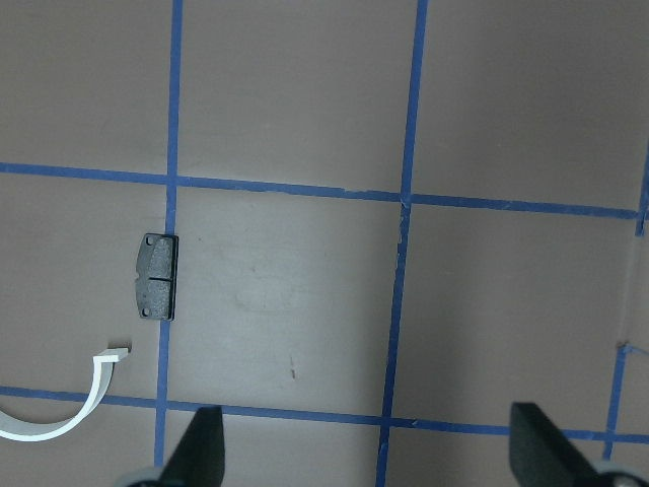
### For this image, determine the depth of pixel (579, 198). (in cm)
48.1 centimeters

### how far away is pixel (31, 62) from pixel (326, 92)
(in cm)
29.8 centimeters

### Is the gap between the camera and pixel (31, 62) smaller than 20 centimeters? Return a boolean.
false

